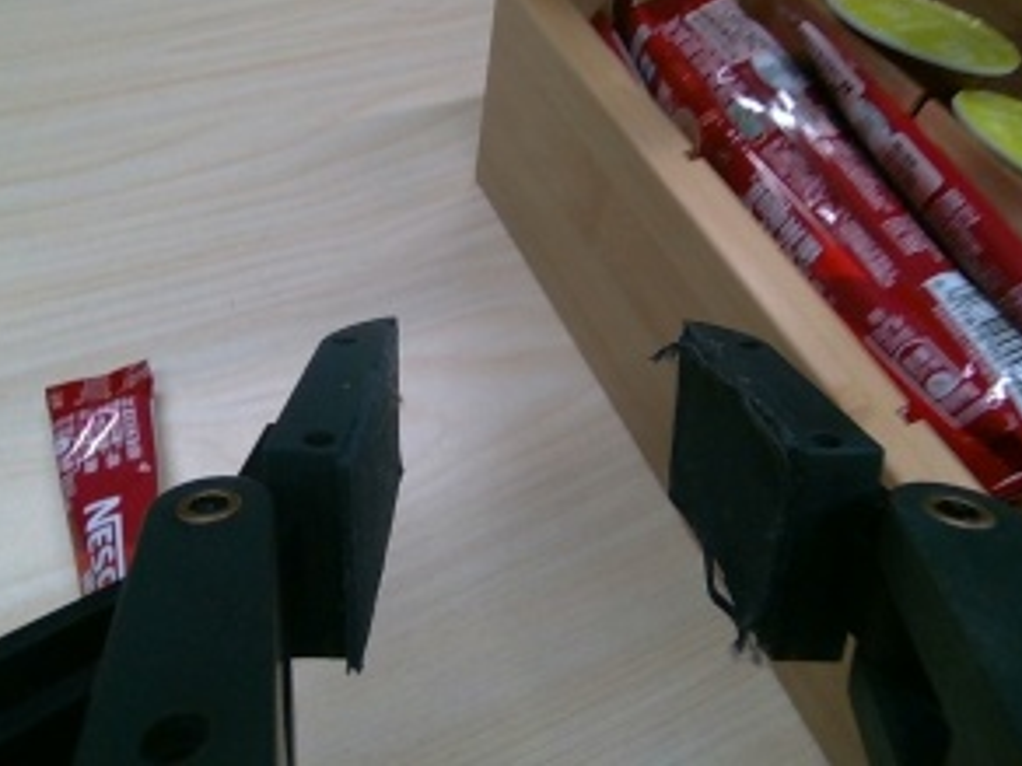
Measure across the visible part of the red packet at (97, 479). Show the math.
Real size ~ 2.3 cm
Opposite edges: (60, 485), (156, 470)
Apparent size = sqrt((156 - 60)**2 + (485 - 470)**2) = 97 px
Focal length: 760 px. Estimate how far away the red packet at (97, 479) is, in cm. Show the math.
Distance from the camera = focal length * real size / apparent size = 760 * 2.3 / 97 = 18.0 cm
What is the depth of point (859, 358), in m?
0.14
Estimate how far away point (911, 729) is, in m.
0.06
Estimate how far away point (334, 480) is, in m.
0.07
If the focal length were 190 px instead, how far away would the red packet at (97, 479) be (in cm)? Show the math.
Distance from the camera = focal length * real size / apparent size = 190 * 2.3 / 97 = 4.5 cm
